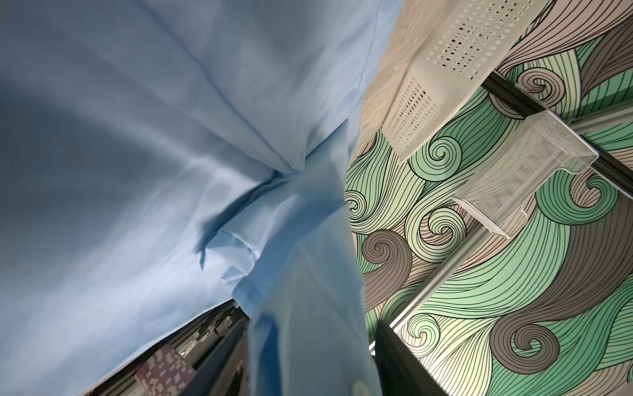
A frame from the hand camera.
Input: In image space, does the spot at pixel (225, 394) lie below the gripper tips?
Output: yes
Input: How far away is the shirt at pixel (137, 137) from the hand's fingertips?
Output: 89 millimeters
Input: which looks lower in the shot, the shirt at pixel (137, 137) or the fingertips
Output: the fingertips
